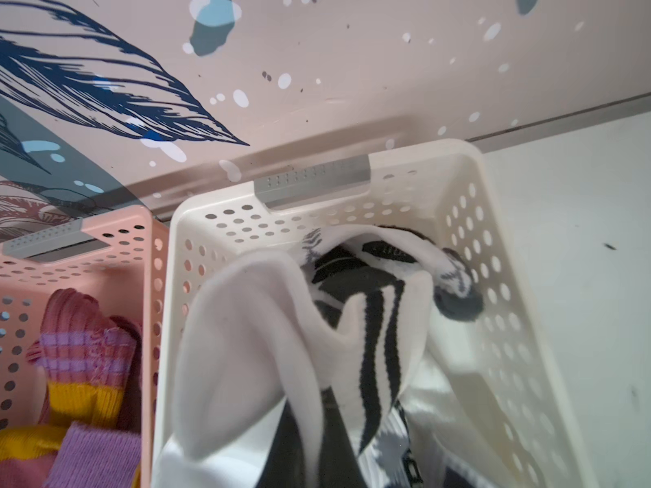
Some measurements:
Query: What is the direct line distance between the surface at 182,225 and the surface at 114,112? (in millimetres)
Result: Around 110 mm.
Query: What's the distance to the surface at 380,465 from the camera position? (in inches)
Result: Around 6.2 in.
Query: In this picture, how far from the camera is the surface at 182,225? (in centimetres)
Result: Around 19.2 cm.
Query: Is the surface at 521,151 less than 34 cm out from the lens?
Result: Yes.
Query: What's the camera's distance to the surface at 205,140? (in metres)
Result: Around 0.247 m.
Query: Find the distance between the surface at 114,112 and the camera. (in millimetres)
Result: Around 208 mm.
